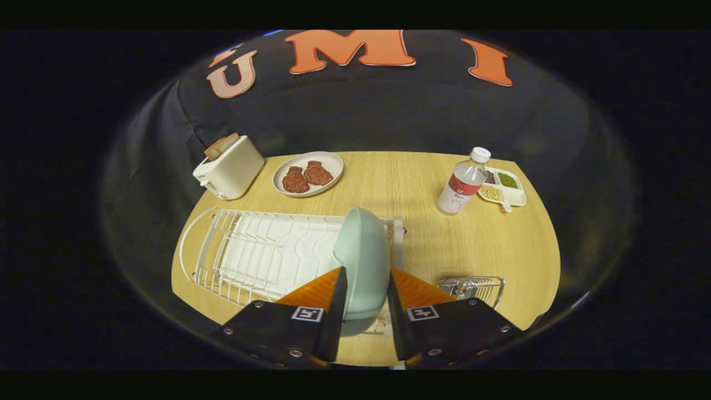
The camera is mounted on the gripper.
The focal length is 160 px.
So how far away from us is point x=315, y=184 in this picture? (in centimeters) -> About 31.6cm.
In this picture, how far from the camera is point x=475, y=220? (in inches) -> Point x=475, y=220 sits about 10.3in away.
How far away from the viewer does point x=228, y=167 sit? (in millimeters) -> The camera is 267mm from point x=228, y=167.
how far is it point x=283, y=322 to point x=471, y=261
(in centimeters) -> About 30.4cm apart.
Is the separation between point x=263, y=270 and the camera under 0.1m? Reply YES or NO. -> NO
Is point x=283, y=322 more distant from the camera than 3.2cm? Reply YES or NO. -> YES
